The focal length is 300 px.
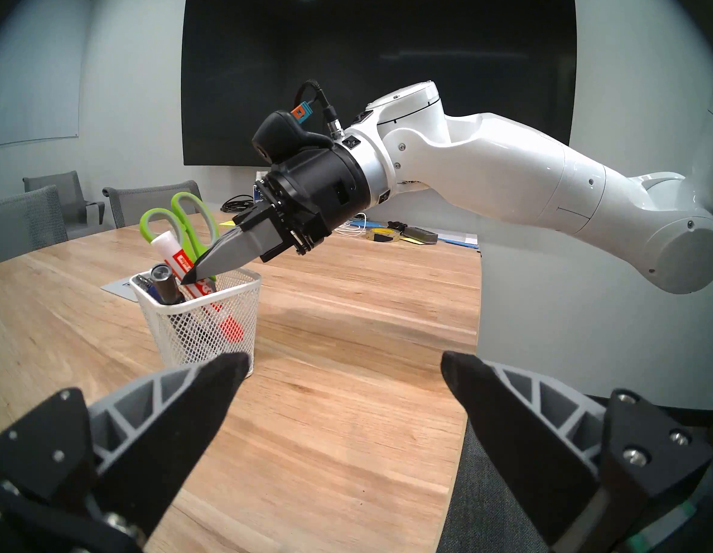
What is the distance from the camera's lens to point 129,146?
1615 millimetres

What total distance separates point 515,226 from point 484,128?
3.260 ft

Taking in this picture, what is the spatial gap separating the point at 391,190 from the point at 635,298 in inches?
52.48

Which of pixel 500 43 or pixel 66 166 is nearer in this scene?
pixel 500 43

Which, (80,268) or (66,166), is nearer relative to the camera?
(80,268)

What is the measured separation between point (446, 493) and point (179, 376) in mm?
212

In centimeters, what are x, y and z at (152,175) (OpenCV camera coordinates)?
(-124.1, -62.2, 162.0)

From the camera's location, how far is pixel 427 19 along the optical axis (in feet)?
2.81

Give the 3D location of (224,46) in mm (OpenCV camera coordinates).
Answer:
(-571, -1007, 1116)

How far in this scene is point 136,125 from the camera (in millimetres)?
1546

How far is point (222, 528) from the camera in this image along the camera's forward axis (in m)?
0.16

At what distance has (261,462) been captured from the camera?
8.21 inches

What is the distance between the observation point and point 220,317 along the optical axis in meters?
0.24

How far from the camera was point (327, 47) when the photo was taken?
3.275 ft

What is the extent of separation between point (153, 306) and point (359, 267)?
0.49 meters

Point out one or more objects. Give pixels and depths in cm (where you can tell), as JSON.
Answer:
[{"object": "green-handled scissors", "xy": [187, 239], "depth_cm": 29.1}, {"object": "white mesh pen holder", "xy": [197, 332]}, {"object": "black marker", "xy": [165, 281], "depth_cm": 18.2}]

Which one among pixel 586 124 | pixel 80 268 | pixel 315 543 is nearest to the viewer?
pixel 315 543

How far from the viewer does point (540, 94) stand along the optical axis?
2.679 feet
